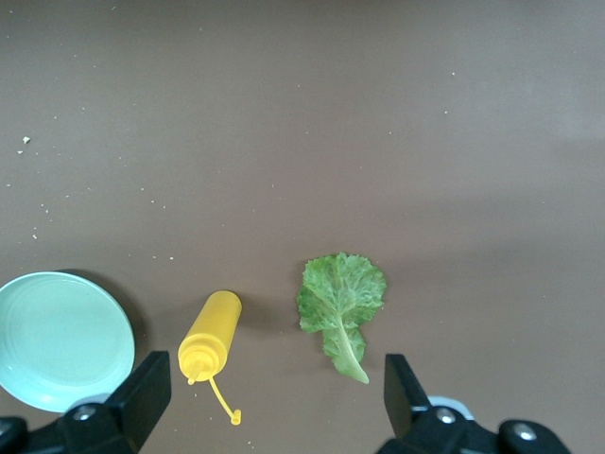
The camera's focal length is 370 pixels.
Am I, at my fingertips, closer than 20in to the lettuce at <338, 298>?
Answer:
Yes.
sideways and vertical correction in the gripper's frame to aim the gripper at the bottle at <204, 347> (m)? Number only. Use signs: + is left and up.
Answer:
(0.082, -0.073)
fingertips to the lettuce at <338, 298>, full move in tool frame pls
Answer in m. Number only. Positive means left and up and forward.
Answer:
(-0.058, -0.066, 0.305)
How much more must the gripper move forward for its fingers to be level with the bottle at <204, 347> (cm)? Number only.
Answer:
17.5
